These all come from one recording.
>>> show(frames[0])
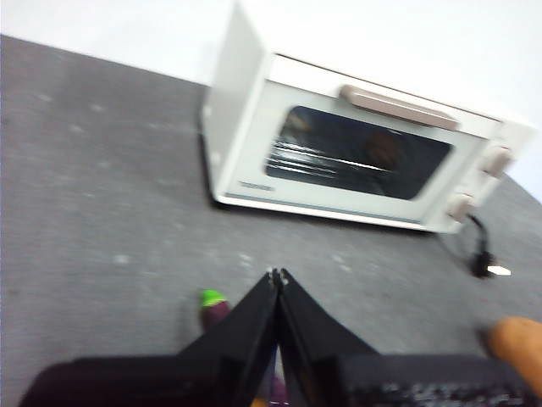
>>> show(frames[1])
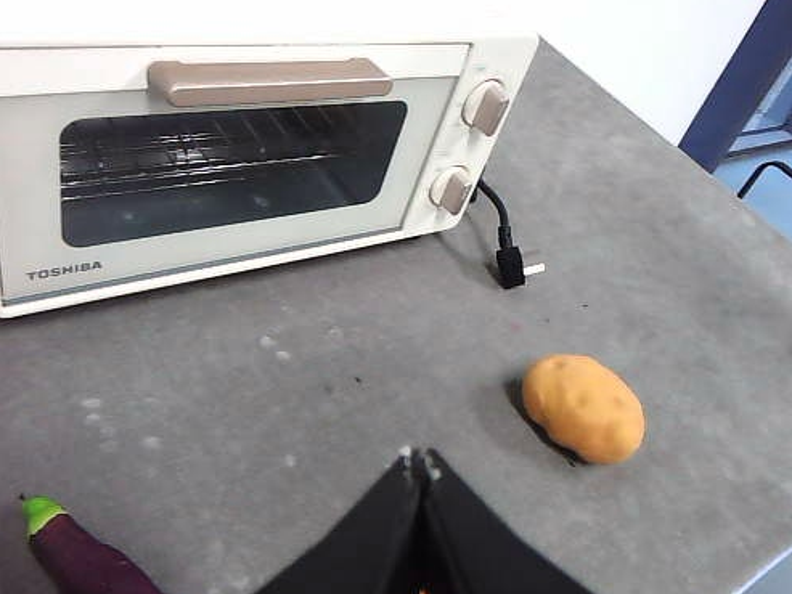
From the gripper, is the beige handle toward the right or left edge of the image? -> Left
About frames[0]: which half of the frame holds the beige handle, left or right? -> Right
